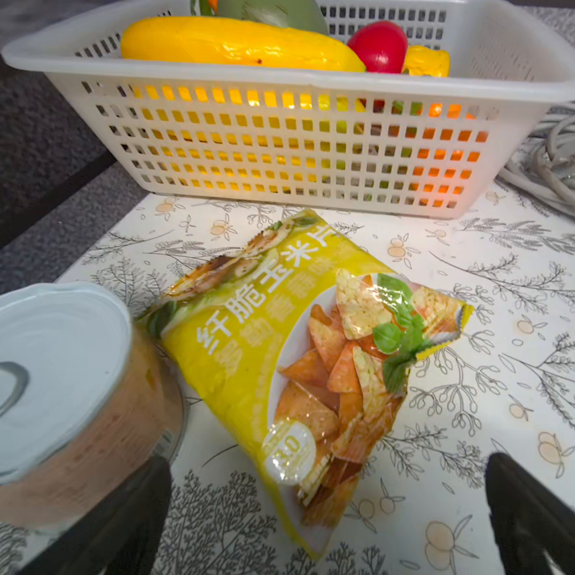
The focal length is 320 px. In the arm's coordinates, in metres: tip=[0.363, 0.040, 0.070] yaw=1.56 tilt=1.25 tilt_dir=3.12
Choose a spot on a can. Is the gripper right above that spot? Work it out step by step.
Can: pixel (7, 388)
Where the gripper would land: (323, 499)
Error right in the image ≈ -0.101 m
Error up in the image ≈ 0.021 m
Image right, in the arm's axes = (cos(yaw), sin(yaw)) = (cos(1.56), sin(1.56)) = (0.011, 1.000)
Image up, in the arm's axes = (-sin(yaw), cos(yaw)) = (-1.000, 0.011)
Move = error right * image right + error up * image up = -0.101 * (0.011, 1.000) + 0.021 * (-1.000, 0.011) = (-0.022, -0.101) m
Target = tip + move = (0.363, 0.040) + (-0.022, -0.101) = (0.341, -0.061) m
Distance to move = sqrt((-0.022)^2 + (-0.101)^2) = 0.103 m
Lined up (within 0.02 m)? 0.103 >= 0.02, so no
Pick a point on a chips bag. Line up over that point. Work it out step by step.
Chips bag: pixel (307, 358)
Where the gripper would land: (323, 499)
Error right in the image ≈ -0.006 m
Error up in the image ≈ 0.044 m
Image right, in the arm's axes = (cos(yaw), sin(yaw)) = (cos(1.56), sin(1.56)) = (0.011, 1.000)
Image up, in the arm's axes = (-sin(yaw), cos(yaw)) = (-1.000, 0.011)
Move = error right * image right + error up * image up = -0.006 * (0.011, 1.000) + 0.044 * (-1.000, 0.011) = (-0.044, -0.006) m
Target = tip + move = (0.363, 0.040) + (-0.044, -0.006) = (0.319, 0.034) m
Distance to move = sqrt((-0.044)^2 + (-0.006)^2) = 0.044 m
Lined up before moving (within 0.02 m)? 0.044 >= 0.02, so no
